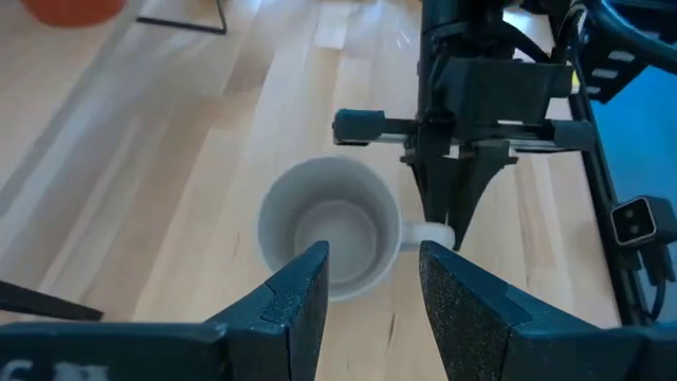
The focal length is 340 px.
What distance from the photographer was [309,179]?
0.877 feet

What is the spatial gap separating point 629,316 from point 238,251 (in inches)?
16.16

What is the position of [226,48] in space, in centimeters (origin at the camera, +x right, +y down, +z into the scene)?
(-16.5, -21.1, 49.0)

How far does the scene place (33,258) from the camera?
33.5cm

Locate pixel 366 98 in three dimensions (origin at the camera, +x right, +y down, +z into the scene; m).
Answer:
(0.034, -0.129, 0.464)

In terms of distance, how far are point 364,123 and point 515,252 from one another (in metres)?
0.256

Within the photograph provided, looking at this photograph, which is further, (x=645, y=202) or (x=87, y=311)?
(x=645, y=202)

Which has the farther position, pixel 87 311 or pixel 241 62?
pixel 241 62

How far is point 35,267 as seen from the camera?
33.1cm

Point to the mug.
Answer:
(330, 238)

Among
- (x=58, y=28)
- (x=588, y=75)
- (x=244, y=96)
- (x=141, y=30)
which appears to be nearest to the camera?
(x=58, y=28)

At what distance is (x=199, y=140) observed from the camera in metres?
0.414

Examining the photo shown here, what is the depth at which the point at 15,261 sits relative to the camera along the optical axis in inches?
13.06

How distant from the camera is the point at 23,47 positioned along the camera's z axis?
0.262 m

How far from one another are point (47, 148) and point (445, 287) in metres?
0.272

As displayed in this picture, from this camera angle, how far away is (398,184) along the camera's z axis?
0.406m

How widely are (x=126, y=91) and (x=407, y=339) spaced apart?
0.452 m

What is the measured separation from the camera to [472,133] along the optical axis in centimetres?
23.8
